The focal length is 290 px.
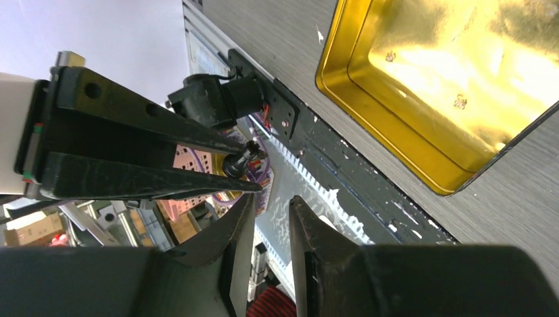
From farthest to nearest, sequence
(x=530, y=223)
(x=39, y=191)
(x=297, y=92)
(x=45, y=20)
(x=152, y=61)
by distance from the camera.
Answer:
(x=152, y=61) > (x=45, y=20) > (x=297, y=92) > (x=530, y=223) > (x=39, y=191)

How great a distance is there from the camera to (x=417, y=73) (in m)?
0.259

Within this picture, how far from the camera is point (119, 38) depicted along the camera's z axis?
23.49 inches

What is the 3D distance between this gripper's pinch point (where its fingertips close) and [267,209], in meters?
0.538

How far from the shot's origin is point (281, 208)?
615 millimetres

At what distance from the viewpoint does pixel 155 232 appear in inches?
93.85

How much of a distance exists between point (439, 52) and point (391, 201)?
7.08 inches

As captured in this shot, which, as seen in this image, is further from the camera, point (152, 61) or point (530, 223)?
point (152, 61)

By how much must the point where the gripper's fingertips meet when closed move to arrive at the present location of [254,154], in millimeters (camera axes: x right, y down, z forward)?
(-11, -23, 38)

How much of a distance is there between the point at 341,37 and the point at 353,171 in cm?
17.7

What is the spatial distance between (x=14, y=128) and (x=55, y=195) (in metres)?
0.039

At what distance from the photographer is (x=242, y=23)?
0.466 m

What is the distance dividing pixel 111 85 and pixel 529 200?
30.9 cm

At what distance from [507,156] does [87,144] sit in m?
0.299

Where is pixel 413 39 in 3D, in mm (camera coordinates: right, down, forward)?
(121, -108, 249)

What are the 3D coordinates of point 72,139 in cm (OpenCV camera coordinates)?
(-10.6, -1.2, 14.8)

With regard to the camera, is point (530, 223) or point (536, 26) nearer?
point (536, 26)

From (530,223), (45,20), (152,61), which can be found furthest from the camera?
(152,61)

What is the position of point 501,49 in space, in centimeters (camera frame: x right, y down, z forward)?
(16.2, -8.1, 20.2)

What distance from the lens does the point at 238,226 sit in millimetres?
93

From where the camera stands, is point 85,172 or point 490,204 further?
point 490,204

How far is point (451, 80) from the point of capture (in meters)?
0.238

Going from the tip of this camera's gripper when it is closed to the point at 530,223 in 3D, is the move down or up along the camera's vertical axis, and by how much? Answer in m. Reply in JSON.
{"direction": "down", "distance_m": 0.033}

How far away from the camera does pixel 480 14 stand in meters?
0.204

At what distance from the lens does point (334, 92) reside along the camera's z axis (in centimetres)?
29.9

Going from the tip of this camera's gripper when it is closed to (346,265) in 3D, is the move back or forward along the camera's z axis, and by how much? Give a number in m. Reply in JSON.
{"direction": "back", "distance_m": 0.107}

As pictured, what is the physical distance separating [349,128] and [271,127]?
0.183m
